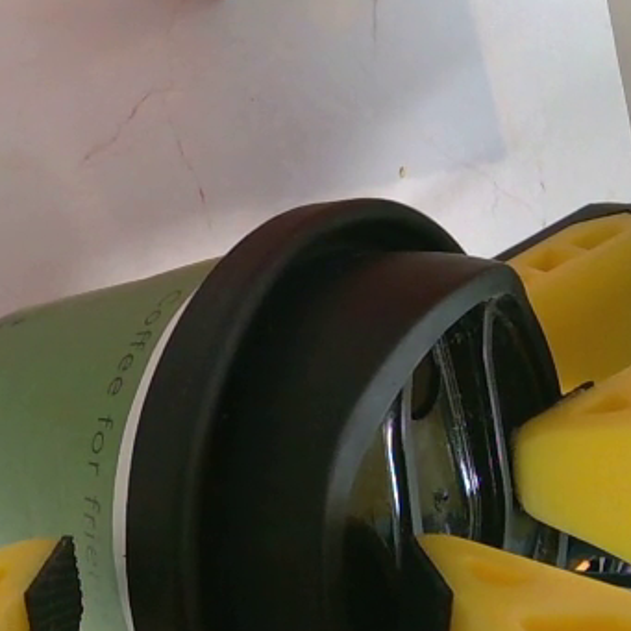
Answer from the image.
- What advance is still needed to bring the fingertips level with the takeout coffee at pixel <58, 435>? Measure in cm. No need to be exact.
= 2
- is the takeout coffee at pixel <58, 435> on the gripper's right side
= No
